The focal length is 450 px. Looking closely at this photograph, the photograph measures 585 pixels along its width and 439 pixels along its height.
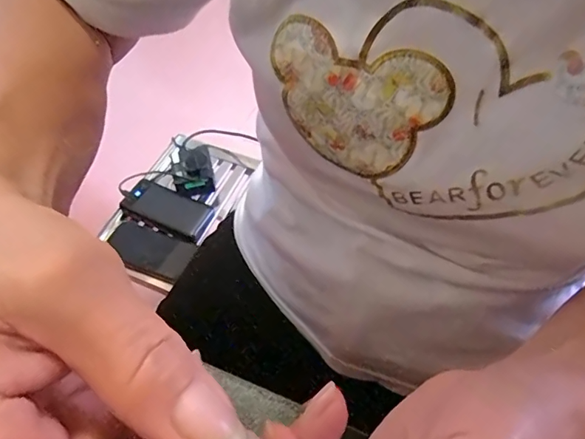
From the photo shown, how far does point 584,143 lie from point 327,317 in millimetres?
206

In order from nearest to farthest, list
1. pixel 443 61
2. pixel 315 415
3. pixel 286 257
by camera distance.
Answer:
pixel 315 415
pixel 443 61
pixel 286 257

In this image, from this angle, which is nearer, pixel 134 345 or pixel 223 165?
pixel 134 345

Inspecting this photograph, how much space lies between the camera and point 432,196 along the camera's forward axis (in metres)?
0.251

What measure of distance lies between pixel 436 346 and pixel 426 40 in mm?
207

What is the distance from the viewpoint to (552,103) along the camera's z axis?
0.688 ft

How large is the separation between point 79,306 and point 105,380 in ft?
0.061

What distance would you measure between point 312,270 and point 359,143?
0.124m

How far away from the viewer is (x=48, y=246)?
11.5cm

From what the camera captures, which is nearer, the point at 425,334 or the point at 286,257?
the point at 425,334

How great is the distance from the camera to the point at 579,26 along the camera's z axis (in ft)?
0.646

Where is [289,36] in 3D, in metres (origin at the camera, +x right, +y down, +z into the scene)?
(-0.002, -0.098, 0.244)

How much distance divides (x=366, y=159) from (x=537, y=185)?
0.087 m

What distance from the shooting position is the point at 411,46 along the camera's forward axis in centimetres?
22.4

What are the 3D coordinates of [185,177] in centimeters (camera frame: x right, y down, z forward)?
(-18.7, -7.3, 79.5)

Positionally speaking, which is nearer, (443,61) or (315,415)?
(315,415)

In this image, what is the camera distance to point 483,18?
21.2 cm

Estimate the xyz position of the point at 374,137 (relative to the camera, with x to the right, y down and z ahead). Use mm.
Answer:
(44, -44, 247)

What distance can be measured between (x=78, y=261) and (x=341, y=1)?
18.0 cm

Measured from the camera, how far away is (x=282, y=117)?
0.280 m

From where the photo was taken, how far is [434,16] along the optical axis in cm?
21.8

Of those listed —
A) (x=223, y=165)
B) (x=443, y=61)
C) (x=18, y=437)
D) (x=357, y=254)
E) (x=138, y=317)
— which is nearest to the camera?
(x=18, y=437)

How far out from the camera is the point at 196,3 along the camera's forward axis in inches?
11.69
